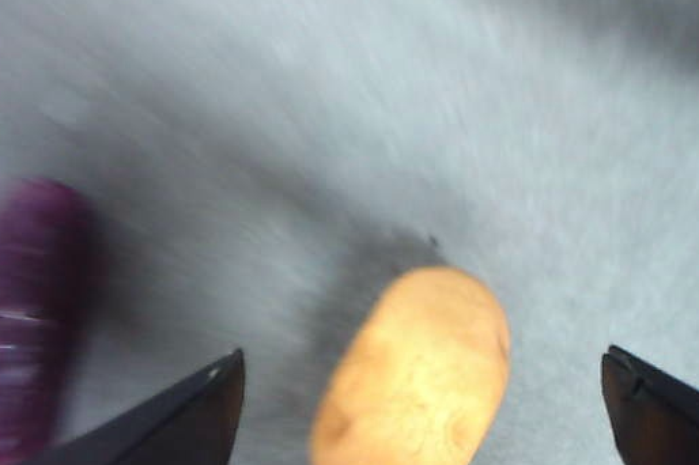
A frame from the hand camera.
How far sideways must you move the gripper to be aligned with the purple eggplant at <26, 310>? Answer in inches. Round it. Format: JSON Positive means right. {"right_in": -6}
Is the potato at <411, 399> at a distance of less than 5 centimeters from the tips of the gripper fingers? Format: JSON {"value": false}
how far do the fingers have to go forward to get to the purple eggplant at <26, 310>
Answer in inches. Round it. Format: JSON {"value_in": 3}
